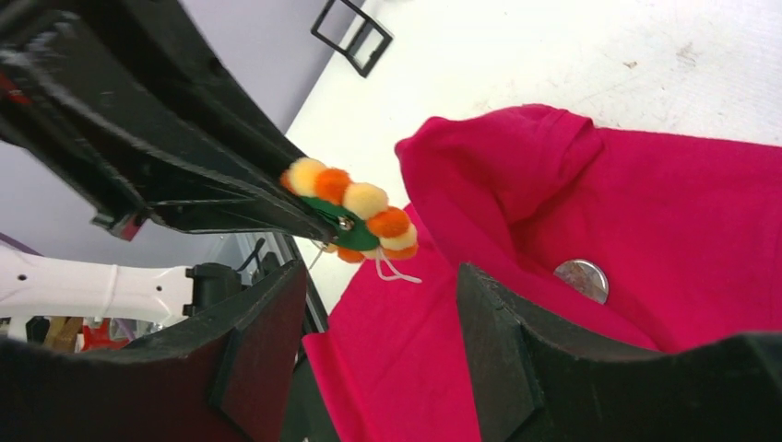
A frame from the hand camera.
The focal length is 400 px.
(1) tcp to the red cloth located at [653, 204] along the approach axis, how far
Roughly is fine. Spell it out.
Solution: eleven centimetres
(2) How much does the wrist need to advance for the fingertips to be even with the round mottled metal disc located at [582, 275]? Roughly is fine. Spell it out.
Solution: eight centimetres
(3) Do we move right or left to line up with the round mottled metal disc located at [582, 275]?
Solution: right
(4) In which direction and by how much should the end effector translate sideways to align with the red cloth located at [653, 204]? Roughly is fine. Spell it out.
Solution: twenty centimetres right
